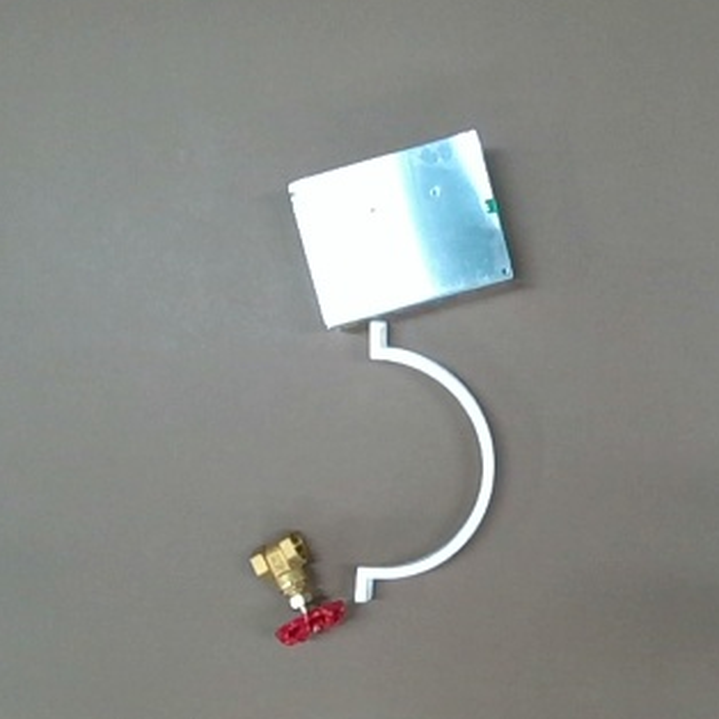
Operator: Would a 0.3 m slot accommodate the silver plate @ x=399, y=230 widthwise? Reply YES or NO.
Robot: YES
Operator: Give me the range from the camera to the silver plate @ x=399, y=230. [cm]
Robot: 58.6 cm
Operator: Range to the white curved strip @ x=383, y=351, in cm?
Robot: 61.2 cm
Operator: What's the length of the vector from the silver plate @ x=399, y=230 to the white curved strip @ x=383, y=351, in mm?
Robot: 83 mm
